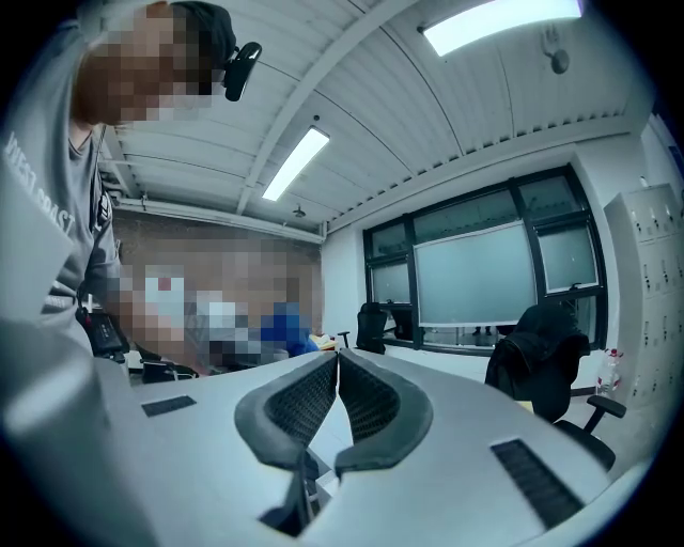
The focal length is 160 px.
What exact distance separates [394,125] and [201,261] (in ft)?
10.896

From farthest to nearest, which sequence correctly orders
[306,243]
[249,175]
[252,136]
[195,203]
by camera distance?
[306,243]
[195,203]
[249,175]
[252,136]

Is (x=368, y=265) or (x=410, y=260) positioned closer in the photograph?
(x=410, y=260)

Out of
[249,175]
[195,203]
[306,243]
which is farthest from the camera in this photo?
[306,243]

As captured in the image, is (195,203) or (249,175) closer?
(249,175)

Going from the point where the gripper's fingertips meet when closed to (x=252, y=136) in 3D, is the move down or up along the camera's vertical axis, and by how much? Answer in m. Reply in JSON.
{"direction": "up", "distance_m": 1.501}

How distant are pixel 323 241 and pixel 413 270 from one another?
2.094 metres

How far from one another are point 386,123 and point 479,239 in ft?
6.149

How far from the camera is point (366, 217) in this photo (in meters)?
2.898

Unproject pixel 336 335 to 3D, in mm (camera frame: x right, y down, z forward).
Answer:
(-62, 1374, 3242)

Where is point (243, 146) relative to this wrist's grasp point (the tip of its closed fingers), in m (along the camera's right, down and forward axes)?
(-1.100, -1.480, 1.333)

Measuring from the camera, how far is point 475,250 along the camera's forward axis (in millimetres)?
1841

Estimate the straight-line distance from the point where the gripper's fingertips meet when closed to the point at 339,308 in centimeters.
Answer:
322.8

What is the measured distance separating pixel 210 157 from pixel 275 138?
1.043 m

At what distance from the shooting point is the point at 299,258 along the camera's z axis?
11.516 feet

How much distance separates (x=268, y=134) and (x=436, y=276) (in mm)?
2750

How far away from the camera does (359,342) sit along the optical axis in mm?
2510

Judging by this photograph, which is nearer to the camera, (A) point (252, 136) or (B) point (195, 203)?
(A) point (252, 136)

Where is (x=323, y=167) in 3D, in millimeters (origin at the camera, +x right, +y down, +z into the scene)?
(-208, -1366, 1931)

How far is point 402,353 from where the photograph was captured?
7.471ft

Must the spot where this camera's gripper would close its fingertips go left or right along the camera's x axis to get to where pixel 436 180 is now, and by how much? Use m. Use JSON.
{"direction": "right", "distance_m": 1.351}

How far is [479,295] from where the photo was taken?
5.763 feet

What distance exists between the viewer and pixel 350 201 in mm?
2792

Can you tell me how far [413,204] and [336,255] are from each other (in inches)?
72.23

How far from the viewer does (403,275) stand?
265.1 cm

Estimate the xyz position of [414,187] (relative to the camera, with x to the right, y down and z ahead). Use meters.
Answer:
(1.112, -1.228, 2.124)

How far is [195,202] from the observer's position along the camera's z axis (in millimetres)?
2266
